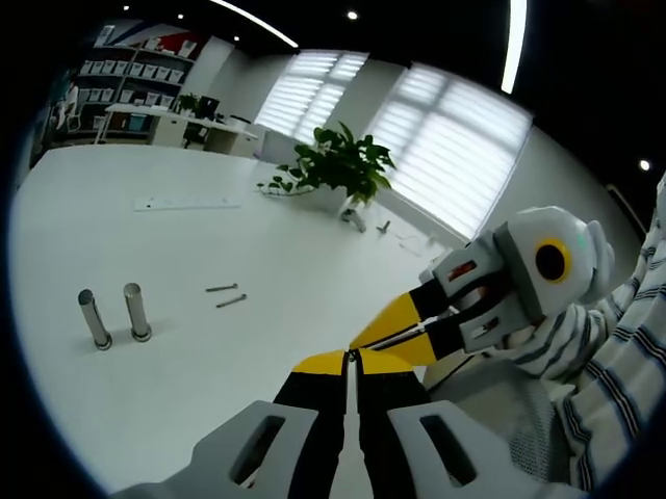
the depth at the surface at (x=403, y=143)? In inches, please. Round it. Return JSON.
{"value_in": 91}

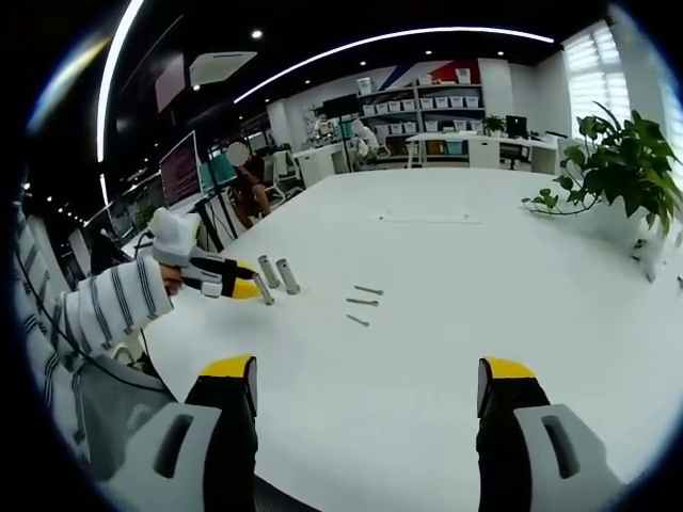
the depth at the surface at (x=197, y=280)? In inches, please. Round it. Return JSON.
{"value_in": 10}

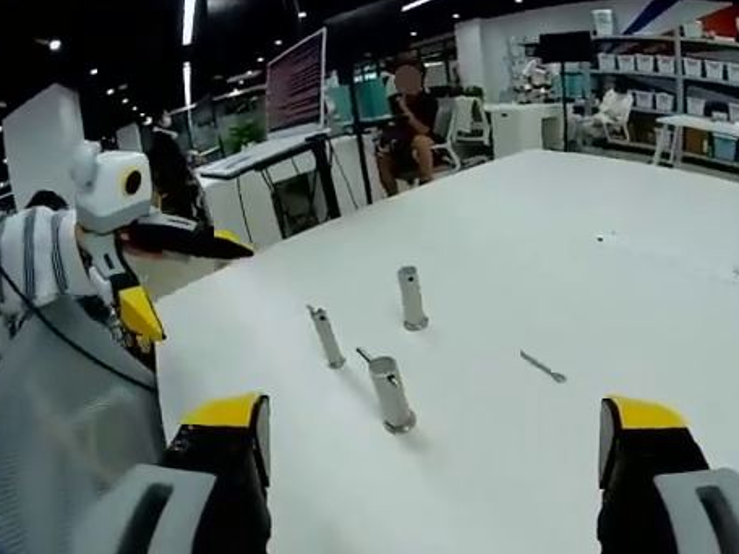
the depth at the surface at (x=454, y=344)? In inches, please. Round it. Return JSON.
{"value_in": 12}

